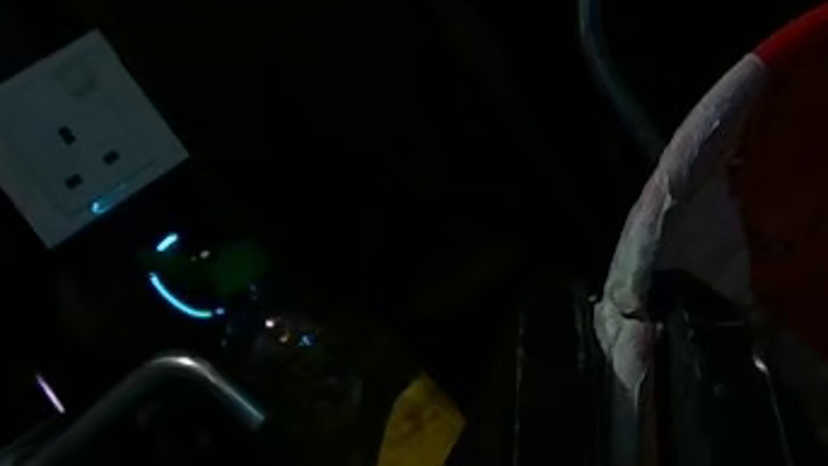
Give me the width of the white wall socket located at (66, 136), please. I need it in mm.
78
